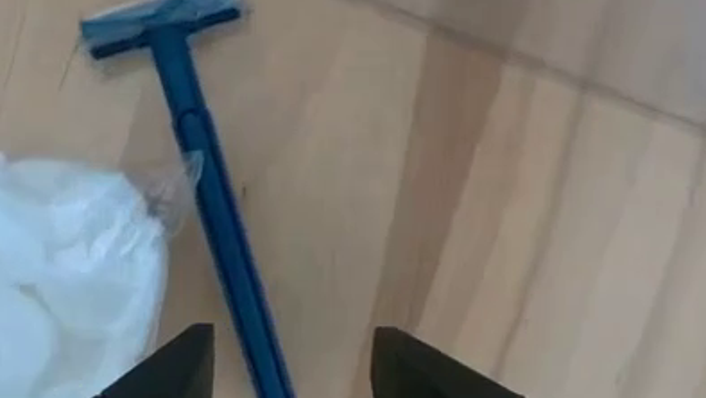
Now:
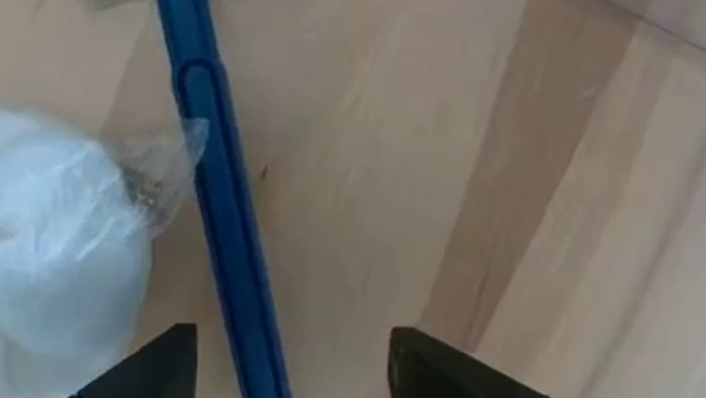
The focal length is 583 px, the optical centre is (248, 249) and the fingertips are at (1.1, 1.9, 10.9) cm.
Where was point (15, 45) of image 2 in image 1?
[48, 110]
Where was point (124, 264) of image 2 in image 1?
[150, 260]
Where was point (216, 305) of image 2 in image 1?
[218, 288]
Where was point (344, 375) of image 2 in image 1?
[326, 336]
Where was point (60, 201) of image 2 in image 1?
[101, 219]
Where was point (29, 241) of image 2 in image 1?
[81, 250]
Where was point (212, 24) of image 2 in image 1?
[198, 82]
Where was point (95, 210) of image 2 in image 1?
[126, 224]
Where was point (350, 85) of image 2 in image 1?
[302, 118]
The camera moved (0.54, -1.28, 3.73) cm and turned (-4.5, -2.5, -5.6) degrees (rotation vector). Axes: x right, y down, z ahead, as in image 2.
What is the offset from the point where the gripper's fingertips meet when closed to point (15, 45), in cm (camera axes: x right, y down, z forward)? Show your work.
Same point in image 1: (48, 110)
Lens distortion: small
With the camera's turn undone = (48, 110) rotated by (4.5, 2.5, 5.6) degrees = (89, 45)
Disparity in x = 89 − 15 = 74 px
Pixels from centre = 89 − 248 = -159 px
Depth = (focal length × move right − pixels from centre × move ahead) ÷ disparity = (583 × 0.54 − (-159) × 3.73) ÷ 74 = (314.82 − (-593.07)) ÷ 74 = 907.89 ÷ 74 = 12.3 cm
Right of the camera = (x − centre x) × depth ÷ focal length = (15 − 248) × 12.3 ÷ 583 = -4.9 cm
Down from the camera = (y − centre y) × depth ÷ focal length = (45 − 249) × 12.3 ÷ 583 = -4.3 cm
Offset = (right, down, depth) − fingertips = (-4.9, -4.3, 12.3) − (1.1, 1.9, 10.9) = (-6.0, -6.2, 1.4) cm
Between the fingers? no
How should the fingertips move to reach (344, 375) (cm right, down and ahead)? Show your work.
Same point in image 1: (326, 336)
Lens distortion: small
With the camera's turn undone = (326, 336) rotated by (4.5, 2.5, 5.6) degrees = (345, 299)
Disparity in y = 299 − 375 = -76 px
Pixels from centre = 299 − 249 = 50 px
Depth = (focal length × move down − pixels from centre × move ahead) ÷ disparity = (583 × (-1.28) − 50 × 3.73) ÷ (-76) = (-746.24 − 186.5) ÷ (-76) = -932.74 ÷ (-76) = 12.3 cm
Right of the camera = (x − centre x) × depth ÷ focal length = (344 − 248) × 12.3 ÷ 583 = 2.0 cm
Down from the camera = (y − centre y) × depth ÷ focal length = (375 − 249) × 12.3 ÷ 583 = 2.7 cm
Offset = (right, down, depth) − fingertips = (2.0, 2.7, 12.3) − (1.1, 1.9, 10.9) = (0.9, 0.8, 1.4) cm
Between the fingers? maybe
